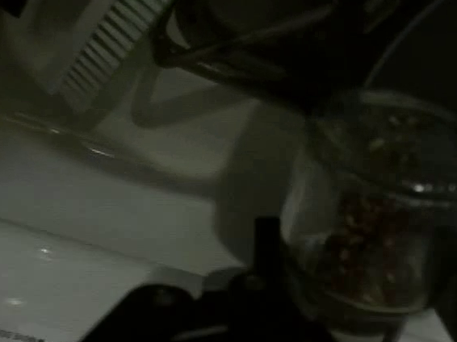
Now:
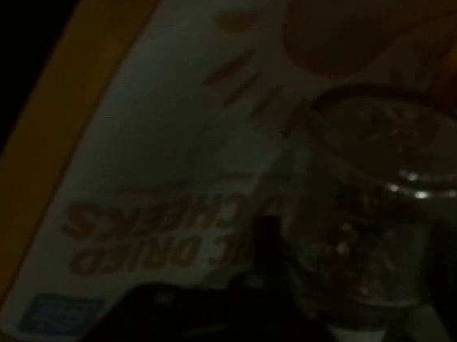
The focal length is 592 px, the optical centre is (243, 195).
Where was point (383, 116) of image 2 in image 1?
moved
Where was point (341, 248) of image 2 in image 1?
moved
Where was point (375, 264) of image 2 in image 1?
moved
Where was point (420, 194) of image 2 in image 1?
moved
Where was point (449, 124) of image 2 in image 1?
moved
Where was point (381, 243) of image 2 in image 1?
moved
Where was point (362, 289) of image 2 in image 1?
moved
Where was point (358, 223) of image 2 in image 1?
moved
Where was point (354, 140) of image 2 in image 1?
moved
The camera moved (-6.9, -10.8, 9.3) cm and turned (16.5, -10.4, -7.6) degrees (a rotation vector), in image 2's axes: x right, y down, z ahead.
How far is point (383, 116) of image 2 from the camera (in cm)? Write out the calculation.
Same point in image 1: it moved, so can't triangulate
Depth ≈ 14.5 cm
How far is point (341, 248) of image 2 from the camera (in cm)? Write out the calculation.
Same point in image 1: it moved, so can't triangulate
Depth ≈ 14.0 cm
